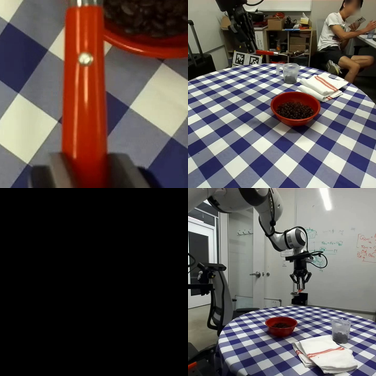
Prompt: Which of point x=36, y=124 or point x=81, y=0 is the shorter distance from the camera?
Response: Point x=81, y=0

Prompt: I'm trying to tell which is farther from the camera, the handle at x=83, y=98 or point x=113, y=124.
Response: Point x=113, y=124

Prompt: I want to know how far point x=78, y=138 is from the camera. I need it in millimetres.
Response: 164 millimetres

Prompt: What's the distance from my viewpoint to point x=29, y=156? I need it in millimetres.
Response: 370 millimetres

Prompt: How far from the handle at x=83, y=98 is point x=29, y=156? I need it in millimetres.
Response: 215 millimetres

